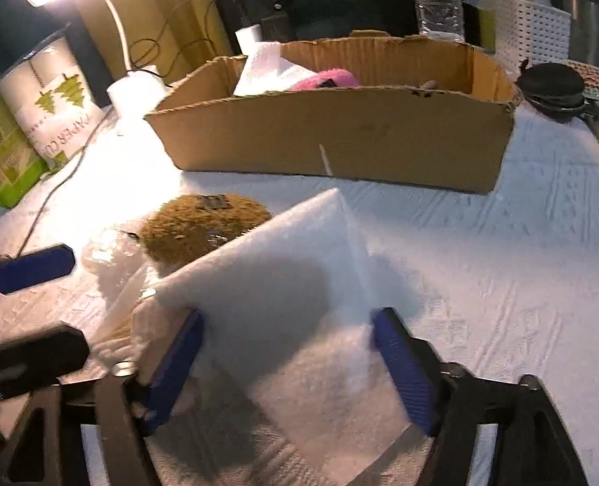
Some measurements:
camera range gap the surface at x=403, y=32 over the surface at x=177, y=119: 18.9 inches
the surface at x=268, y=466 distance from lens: 3.7 inches
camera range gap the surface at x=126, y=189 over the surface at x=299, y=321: 5.3 inches
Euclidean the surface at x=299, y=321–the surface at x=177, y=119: 6.5 inches
